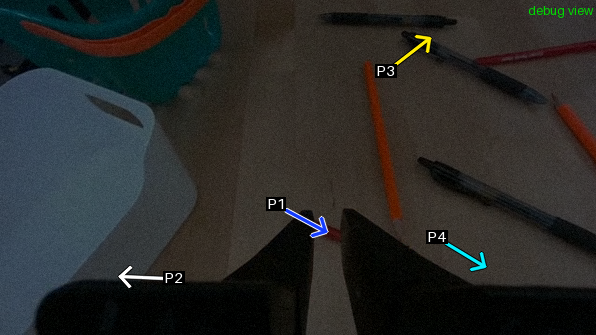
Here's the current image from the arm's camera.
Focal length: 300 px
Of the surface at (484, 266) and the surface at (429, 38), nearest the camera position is the surface at (484, 266).
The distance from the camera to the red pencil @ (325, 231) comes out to 0.205 metres.
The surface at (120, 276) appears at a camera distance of 0.187 metres.
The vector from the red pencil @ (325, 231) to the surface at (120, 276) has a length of 0.133 metres.
